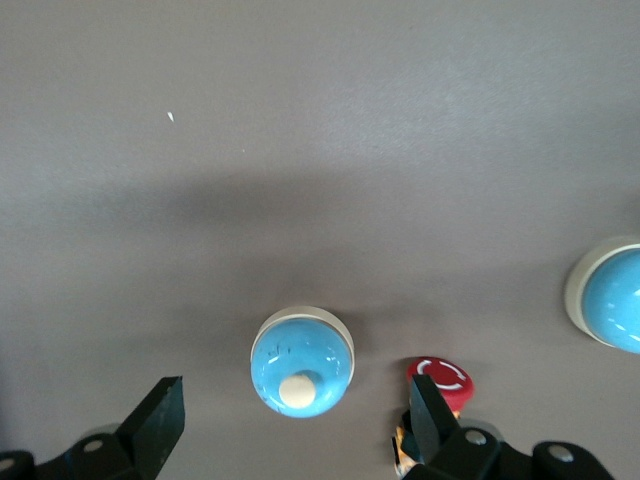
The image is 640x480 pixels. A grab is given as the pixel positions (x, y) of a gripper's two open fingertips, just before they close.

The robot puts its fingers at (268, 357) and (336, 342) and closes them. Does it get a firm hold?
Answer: No

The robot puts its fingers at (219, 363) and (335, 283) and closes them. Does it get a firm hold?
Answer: No

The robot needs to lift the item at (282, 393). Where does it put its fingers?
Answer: [[236, 342], [369, 365]]

